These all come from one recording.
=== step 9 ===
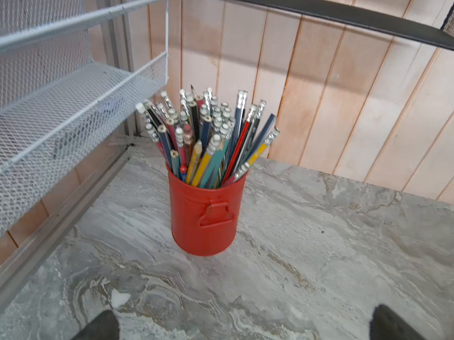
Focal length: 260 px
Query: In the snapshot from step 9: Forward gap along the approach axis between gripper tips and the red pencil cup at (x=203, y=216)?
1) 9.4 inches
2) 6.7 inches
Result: 2
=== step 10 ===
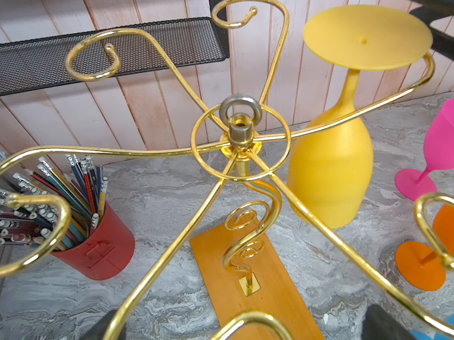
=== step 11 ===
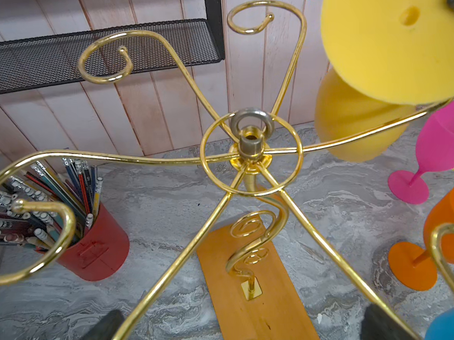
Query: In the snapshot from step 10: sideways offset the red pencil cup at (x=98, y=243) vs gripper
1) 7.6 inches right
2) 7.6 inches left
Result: 2
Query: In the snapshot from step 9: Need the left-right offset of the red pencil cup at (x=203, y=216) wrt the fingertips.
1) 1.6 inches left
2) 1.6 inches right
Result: 1
